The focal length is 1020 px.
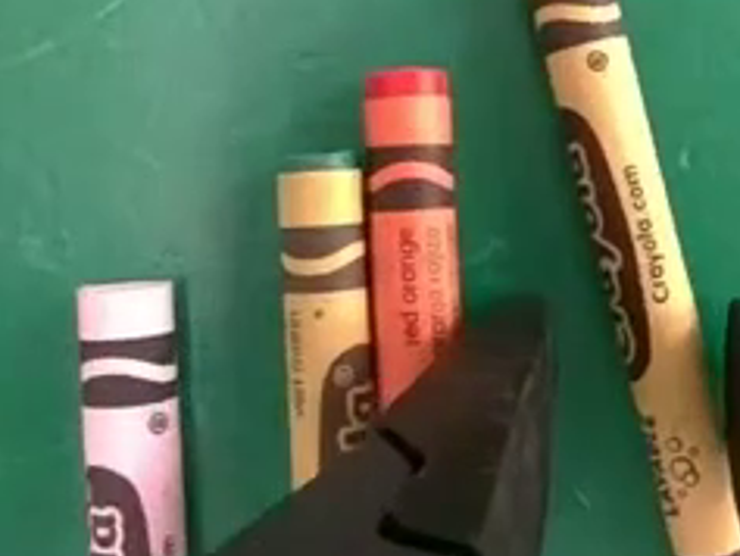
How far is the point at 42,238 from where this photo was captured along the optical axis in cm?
10.0

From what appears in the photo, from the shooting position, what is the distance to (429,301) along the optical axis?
0.093 metres

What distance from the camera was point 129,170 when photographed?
0.332ft

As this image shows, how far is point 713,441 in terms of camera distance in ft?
0.330

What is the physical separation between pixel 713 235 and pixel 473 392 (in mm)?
36

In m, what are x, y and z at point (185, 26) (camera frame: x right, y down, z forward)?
(-0.017, -0.024, 0.100)

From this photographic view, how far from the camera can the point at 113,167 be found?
10.1 cm

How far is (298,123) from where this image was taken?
101 mm

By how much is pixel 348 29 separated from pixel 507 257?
2.7cm

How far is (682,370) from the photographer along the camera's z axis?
99mm

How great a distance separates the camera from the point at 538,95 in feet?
0.329

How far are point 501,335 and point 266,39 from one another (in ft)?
0.119

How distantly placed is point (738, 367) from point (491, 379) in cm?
2.6

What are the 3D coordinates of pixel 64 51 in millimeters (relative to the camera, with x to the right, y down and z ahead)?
(-28, -21, 100)

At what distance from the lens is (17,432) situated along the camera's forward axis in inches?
3.91

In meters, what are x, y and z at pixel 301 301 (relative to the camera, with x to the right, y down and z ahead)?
(-0.006, 0.002, 0.095)

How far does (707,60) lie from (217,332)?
5.6 cm
